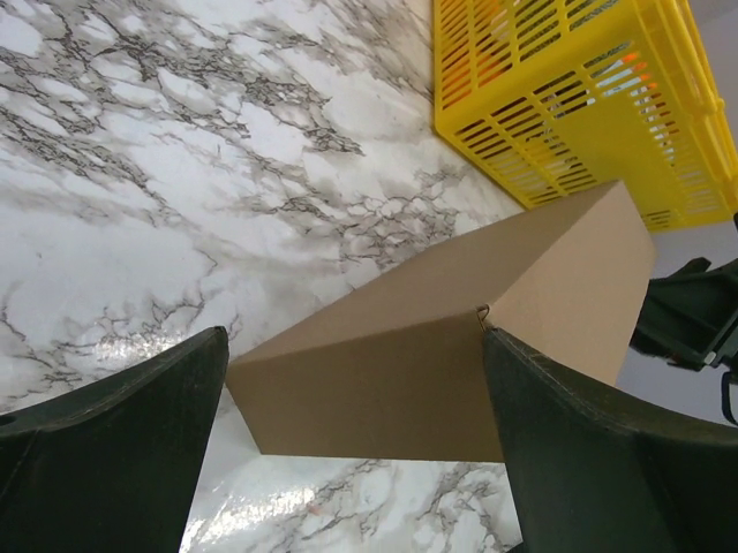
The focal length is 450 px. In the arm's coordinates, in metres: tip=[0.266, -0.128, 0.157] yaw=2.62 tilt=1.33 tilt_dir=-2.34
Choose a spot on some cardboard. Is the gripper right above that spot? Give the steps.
Cardboard: at (377, 377)
Where the gripper would land: (170, 383)
Gap right in the image ≈ 0.039 m
Gap up in the image ≈ -0.006 m
Image right, in the arm's axes = (cos(yaw), sin(yaw)) = (cos(2.62), sin(2.62)) = (-0.867, 0.498)
Image up, in the arm's axes = (-sin(yaw), cos(yaw)) = (-0.498, -0.867)
Move = gap right × image right + gap up × image up = 0.039 × (-0.867, 0.498) + (-0.006) × (-0.498, -0.867) = (-0.031, 0.025) m
Target = tip + move = (0.266, -0.128) + (-0.031, 0.025) = (0.235, -0.103) m
Distance to move = √((-0.031)² + 0.025²) = 0.040 m
Lined up (within 0.02 m)? 0.040 ≥ 0.02, so no
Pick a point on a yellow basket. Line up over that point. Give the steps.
Yellow basket: at (565, 97)
Where the gripper would land: (170, 383)
Gap right in the image ≈ 0.280 m
Gap up in the image ≈ 0.285 m
Image right, in the arm's axes = (cos(yaw), sin(yaw)) = (cos(2.62), sin(2.62)) = (-0.867, 0.498)
Image up, in the arm's axes = (-sin(yaw), cos(yaw)) = (-0.498, -0.867)
Move = gap right × image right + gap up × image up = 0.280 × (-0.867, 0.498) + 0.285 × (-0.498, -0.867) = (-0.385, -0.108) m
Target = tip + move = (0.266, -0.128) + (-0.385, -0.108) = (-0.119, -0.236) m
Distance to move = √((-0.385)² + (-0.108)²) = 0.400 m
Lined up before moving (within 0.02 m)? 0.400 ≥ 0.02, so no
